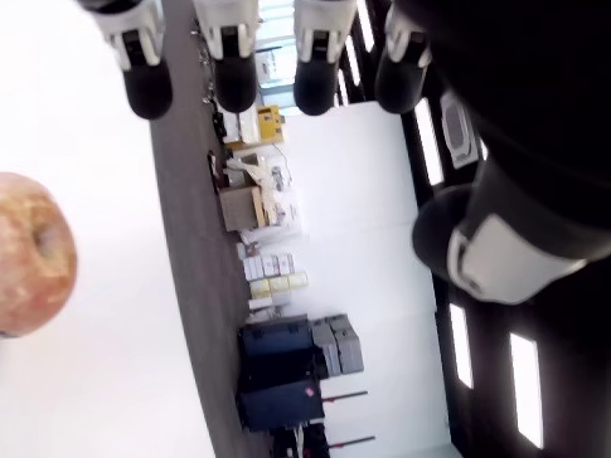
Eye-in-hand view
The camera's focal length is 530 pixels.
What's the straight distance from the surface at (407, 267) over to the surface at (353, 430)?
1.901 m
What's the straight distance from the surface at (88, 428) over to the surface at (6, 316)?
0.188 m
What's the straight distance from the surface at (69, 390) over to the surface at (142, 355)?
0.176 m
distance camera the surface at (69, 390)
0.323 m
Guess how far the surface at (407, 267) is from the lens.
5.417 m
Let me know the depth of the surface at (142, 355).
0.497 m
